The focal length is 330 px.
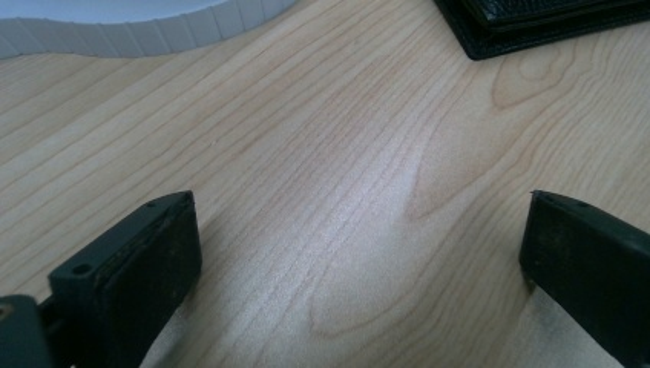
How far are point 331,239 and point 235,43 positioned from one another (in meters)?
0.092

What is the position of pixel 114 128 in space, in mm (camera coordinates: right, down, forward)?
(-76, -20, 119)

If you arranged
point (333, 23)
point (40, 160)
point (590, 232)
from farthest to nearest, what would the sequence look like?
1. point (333, 23)
2. point (40, 160)
3. point (590, 232)

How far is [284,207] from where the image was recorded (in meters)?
0.105

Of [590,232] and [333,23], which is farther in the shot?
[333,23]

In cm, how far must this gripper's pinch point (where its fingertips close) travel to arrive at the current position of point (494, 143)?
5.4

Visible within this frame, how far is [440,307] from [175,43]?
134 millimetres

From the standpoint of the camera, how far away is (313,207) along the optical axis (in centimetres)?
10.5

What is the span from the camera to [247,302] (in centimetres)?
9.3

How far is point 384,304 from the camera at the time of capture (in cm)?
9.3

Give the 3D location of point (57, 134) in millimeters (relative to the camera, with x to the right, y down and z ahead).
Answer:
(-95, -18, 118)

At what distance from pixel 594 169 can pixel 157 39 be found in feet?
0.539

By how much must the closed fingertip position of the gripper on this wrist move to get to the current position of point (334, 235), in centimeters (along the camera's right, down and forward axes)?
(-0.7, 0.8, -1.2)

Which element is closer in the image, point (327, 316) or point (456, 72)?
point (327, 316)

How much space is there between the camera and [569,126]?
0.388 ft

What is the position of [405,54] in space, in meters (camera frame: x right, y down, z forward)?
(0.032, -0.052, 0.134)

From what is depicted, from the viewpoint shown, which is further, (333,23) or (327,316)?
(333,23)

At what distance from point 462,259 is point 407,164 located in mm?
35

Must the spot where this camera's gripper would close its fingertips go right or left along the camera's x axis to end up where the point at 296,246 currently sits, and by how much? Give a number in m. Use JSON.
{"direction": "left", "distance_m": 0.018}

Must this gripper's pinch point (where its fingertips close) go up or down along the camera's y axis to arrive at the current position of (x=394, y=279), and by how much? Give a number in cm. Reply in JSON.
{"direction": "down", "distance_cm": 2.0}

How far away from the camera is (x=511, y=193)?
10.7cm

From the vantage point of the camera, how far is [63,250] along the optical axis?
99 millimetres

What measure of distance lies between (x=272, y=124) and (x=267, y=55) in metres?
0.034

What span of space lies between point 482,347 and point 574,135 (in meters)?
0.081

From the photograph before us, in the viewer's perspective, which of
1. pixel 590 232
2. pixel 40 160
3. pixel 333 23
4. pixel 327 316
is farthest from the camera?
pixel 333 23

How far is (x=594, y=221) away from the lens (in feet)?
0.217

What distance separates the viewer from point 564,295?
0.073 metres
